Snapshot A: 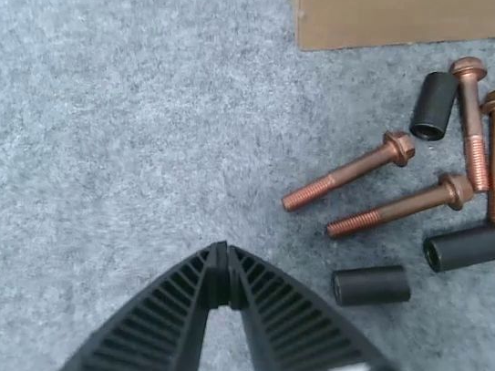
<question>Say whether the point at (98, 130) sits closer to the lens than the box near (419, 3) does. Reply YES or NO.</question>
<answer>NO</answer>
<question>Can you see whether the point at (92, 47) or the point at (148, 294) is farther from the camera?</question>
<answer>The point at (92, 47) is further away.</answer>
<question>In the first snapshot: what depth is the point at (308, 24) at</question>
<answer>Estimated at 8.8 inches.</answer>
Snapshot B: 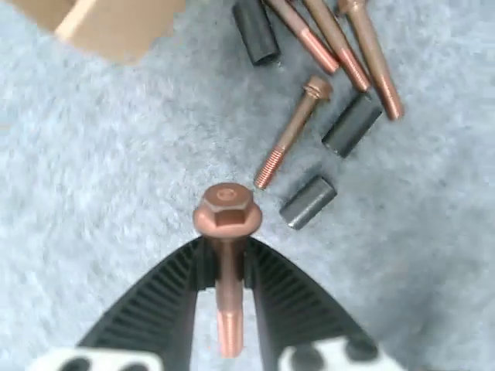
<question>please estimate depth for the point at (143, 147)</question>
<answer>Roughly 9.4 inches.</answer>
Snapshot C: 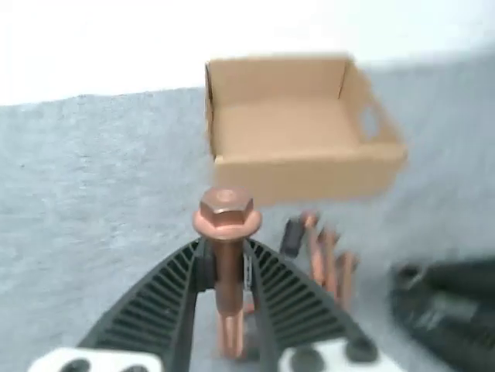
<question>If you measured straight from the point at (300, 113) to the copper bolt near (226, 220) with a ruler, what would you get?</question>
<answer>They're about 15.3 inches apart.</answer>
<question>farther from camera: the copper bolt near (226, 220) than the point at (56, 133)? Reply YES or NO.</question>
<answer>NO</answer>
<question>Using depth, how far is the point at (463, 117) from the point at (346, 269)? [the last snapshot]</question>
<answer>Straight line: 12.7 inches.</answer>
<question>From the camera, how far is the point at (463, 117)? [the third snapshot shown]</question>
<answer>It's roughly 19.2 inches from the lens.</answer>
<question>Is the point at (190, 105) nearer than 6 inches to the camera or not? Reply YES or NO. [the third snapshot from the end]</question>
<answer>NO</answer>
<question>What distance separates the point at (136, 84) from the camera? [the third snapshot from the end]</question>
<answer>It's 10.2 inches away.</answer>
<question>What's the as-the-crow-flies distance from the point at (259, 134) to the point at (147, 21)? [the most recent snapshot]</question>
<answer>Around 8.0 inches, point to point.</answer>
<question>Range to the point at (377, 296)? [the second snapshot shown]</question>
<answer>Roughly 8.8 inches from the viewpoint.</answer>
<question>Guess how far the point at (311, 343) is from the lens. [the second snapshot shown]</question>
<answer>3.1 inches or so.</answer>
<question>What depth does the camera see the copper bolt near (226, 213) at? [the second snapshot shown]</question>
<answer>It's roughly 4.4 inches from the lens.</answer>
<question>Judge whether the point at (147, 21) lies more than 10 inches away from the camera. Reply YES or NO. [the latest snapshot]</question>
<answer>YES</answer>
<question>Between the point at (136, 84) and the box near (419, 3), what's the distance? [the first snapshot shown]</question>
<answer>About 6.6 inches, straight-line.</answer>
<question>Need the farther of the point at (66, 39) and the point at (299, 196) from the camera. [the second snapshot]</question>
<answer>Farther: the point at (299, 196)</answer>
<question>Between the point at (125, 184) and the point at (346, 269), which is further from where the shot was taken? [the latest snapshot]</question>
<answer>Looks like the point at (125, 184).</answer>
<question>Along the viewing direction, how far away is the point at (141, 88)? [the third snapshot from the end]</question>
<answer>The camera is 10.1 inches from the point at (141, 88).</answer>
